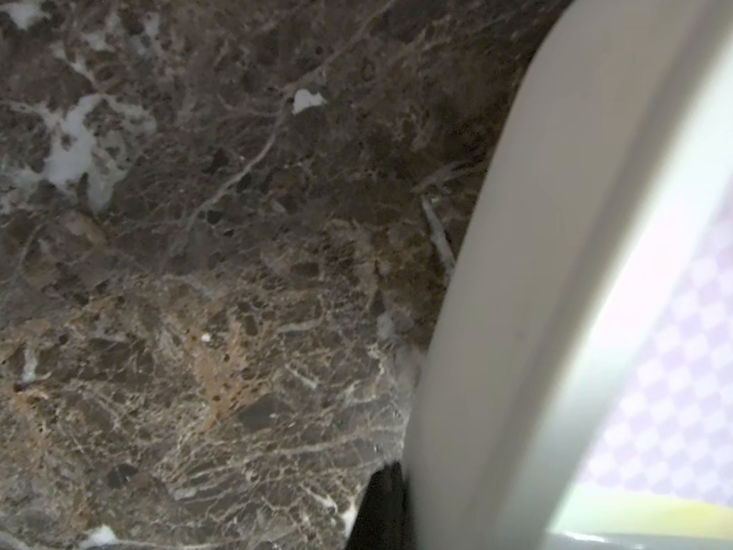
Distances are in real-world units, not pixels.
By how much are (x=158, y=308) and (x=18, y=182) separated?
0.049 metres

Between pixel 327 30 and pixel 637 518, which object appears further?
pixel 637 518

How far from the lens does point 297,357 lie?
146 mm

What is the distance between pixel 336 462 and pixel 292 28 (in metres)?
0.119

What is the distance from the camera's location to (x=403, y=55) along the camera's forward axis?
0.396 ft

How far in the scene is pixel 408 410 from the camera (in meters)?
0.148

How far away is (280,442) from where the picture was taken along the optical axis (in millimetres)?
154

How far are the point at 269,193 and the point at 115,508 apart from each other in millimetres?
106

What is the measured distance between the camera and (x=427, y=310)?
13.9 cm

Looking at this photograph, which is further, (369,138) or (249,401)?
(249,401)

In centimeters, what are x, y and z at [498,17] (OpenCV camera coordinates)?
(3.5, -6.3, 11.6)

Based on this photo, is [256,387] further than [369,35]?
Yes

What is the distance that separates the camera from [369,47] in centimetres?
12.1

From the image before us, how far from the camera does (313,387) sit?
0.486 ft

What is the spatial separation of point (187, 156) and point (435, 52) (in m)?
0.072

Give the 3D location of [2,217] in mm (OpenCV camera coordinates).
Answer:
(-100, -16, 141)

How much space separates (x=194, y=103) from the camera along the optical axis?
0.422 ft

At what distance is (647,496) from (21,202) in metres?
0.195

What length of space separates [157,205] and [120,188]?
0.035 ft

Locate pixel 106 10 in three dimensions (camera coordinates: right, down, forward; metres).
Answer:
(-0.067, -0.065, 0.124)

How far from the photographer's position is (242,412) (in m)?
0.152
